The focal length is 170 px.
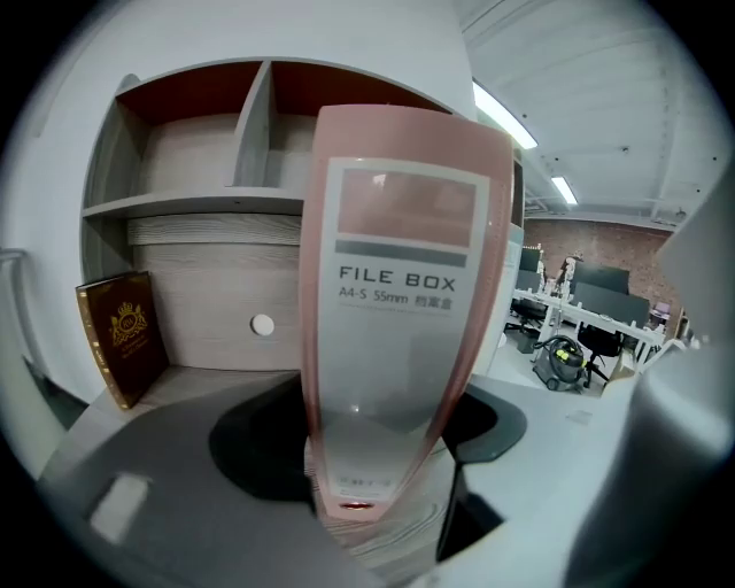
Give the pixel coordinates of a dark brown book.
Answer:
(125, 333)

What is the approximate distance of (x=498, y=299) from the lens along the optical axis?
0.147 m

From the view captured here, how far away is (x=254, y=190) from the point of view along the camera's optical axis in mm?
155

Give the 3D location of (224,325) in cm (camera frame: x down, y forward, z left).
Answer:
(7.3, 29.0, 29.7)

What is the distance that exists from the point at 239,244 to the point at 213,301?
0.128 meters

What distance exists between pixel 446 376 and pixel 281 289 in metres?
0.323

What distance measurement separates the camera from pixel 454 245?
5.8 cm

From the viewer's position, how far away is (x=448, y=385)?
2.89 inches

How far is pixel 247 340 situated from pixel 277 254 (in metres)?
0.193

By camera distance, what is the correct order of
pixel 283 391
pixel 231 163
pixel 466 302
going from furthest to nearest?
pixel 231 163, pixel 283 391, pixel 466 302

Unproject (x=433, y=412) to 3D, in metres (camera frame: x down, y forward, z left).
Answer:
(0.067, 0.079, -0.034)

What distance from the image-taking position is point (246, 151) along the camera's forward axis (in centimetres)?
15.5

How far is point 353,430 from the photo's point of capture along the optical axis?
86 millimetres

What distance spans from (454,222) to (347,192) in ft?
0.129

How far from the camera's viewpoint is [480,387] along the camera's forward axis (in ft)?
0.254

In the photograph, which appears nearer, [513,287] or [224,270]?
[513,287]

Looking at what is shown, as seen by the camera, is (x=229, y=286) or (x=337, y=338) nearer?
(x=337, y=338)

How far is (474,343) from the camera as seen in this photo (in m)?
0.066

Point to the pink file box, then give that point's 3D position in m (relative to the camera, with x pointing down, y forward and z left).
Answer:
(396,299), at (0.003, 0.063, -0.010)
